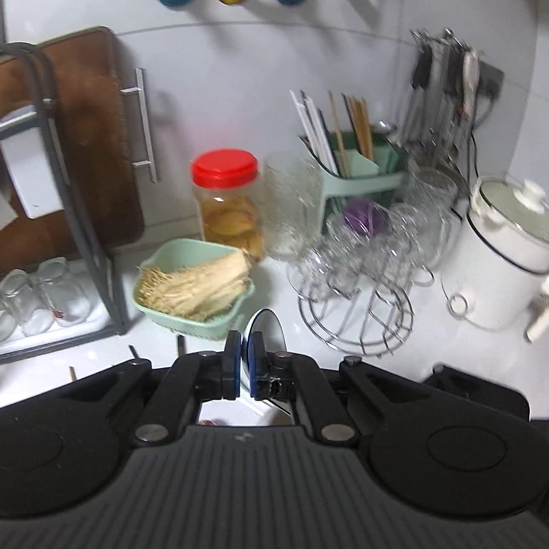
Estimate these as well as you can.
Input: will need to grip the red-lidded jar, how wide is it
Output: It's about 8.6 cm across.
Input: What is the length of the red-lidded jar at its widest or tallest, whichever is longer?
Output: Roughly 14.5 cm at its longest.
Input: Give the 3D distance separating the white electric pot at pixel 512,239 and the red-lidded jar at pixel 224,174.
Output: I'd say 40.4 cm.
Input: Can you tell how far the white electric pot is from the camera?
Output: Roughly 30.7 cm.
